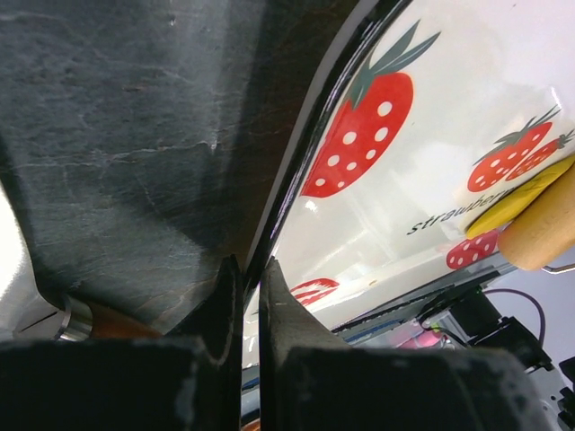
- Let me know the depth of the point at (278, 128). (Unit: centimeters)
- 10.5 cm
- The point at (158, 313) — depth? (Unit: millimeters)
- 164 mm
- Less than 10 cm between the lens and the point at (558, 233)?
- No
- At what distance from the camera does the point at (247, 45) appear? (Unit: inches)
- 3.1 in
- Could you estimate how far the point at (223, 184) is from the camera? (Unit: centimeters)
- 11.3 cm
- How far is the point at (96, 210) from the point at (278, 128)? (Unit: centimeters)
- 5.2 cm
